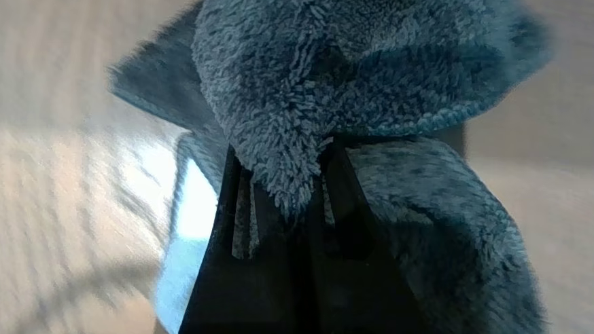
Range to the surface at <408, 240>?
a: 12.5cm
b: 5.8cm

a

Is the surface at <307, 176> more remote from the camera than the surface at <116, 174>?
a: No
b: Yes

a

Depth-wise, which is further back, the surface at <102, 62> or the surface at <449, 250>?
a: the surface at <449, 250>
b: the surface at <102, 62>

b

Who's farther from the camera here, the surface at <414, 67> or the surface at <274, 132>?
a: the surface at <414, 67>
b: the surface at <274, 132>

a

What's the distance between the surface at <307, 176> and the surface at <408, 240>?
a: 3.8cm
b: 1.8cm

a

